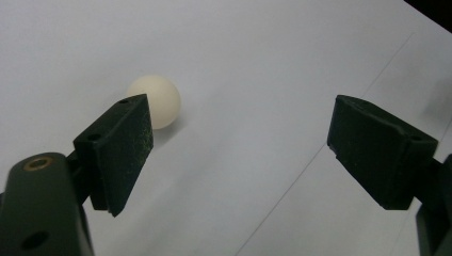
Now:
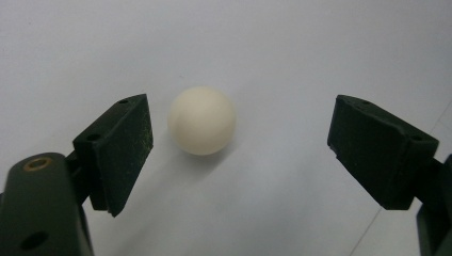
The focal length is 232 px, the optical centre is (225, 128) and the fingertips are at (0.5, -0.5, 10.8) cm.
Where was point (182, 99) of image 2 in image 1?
[135, 85]
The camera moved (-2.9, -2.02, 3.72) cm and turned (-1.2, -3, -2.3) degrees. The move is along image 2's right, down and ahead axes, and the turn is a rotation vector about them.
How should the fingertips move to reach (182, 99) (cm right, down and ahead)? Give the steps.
Match in image 1: (135, 85)
Lens distortion: small
Corrected for the turn = (135, 85) rotated by (1.2, 3, 2.3) degrees = (150, 78)
Disparity in x = 150 − 182 = -32 px
Pixels from centre = 150 − 225 = -75 px
Depth = (focal length × move right − pixels from centre × move ahead) / disparity = (232 × (-2.9) − (-75) × 3.72) / (-32) = (-672.8 − (-279)) / (-32) = -393.8 / (-32) = 12.3 cm
Right of the camera = (x − centre x) × depth / focal length = (182 − 225) × 12.3 / 232 = -2.3 cm
Down from the camera = (y − centre y) × depth / focal length = (99 − 128) × 12.3 / 232 = -1.5 cm
From the fingertips = (right, down, depth) − fingertips = (-2.3, -1.5, 12.3) − (0.5, -0.5, 10.8) = (-2.8, -1.0, 1.5) cm
If I closed now, would that point be between the fingertips? no
